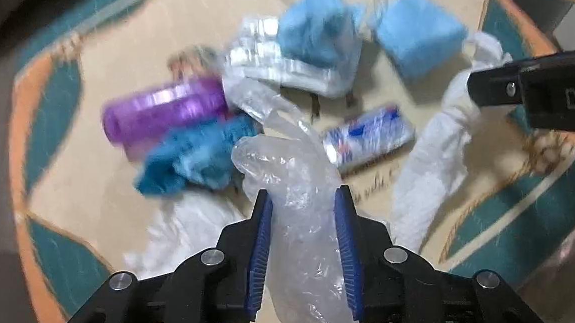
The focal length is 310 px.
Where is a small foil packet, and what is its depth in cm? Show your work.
Pixel: (379, 132)
Endpoints: (359, 116), (378, 158)
Size in pixels = sqrt((378 - 359)^2 + (158 - 116)^2) = 46 px
Real size ≈ 2.8 cm
Depth = focal length * real size / size in pixels = 310 * 2.8 / 46 = 18.9 cm
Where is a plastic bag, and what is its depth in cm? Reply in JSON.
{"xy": [293, 166], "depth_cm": 12.5}
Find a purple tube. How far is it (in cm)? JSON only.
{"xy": [142, 116], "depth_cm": 18.1}
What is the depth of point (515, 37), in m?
0.211
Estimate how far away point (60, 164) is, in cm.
19.6
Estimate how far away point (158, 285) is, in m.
0.067
